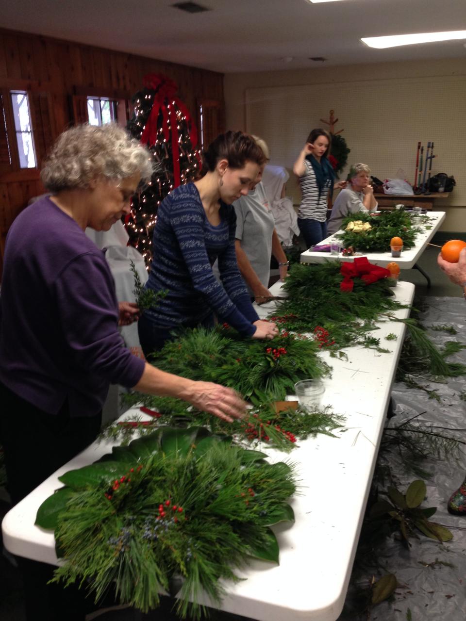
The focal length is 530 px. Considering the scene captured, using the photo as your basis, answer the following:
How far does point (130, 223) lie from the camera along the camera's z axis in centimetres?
436

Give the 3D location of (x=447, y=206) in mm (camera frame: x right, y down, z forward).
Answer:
(3349, -1619, 8305)

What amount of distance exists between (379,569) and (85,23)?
180 inches

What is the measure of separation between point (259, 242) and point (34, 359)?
202 cm

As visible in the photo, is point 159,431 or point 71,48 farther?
point 71,48

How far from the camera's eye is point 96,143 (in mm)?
1245

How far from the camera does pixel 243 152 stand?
6.09ft

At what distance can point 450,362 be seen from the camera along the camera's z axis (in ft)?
12.2

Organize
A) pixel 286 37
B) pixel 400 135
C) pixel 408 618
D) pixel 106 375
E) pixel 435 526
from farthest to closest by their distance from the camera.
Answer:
pixel 400 135 → pixel 286 37 → pixel 435 526 → pixel 408 618 → pixel 106 375

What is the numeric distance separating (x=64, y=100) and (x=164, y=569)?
17.2 ft

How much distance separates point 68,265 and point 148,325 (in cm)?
89

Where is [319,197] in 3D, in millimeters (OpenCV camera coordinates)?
(810, -1060, 4969)

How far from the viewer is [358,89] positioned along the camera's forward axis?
824cm

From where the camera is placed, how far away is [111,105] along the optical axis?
6.07 meters

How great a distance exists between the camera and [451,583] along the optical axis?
6.28 ft

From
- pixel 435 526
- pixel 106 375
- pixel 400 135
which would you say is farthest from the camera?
pixel 400 135

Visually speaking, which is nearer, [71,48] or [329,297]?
[329,297]

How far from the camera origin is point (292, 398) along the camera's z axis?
1.60 meters

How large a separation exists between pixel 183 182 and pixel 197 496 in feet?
12.8

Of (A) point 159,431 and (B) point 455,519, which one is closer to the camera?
(A) point 159,431

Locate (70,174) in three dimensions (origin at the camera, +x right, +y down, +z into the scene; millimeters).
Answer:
(-372, -311, 1219)

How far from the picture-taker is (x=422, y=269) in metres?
6.25

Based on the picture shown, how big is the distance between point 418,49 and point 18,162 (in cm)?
513
